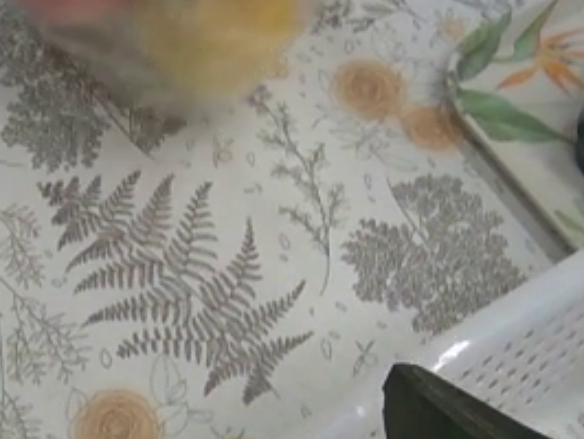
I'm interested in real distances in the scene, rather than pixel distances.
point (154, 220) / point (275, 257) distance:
6.4 cm
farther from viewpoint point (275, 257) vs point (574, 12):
point (574, 12)
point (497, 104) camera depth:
50.1 cm
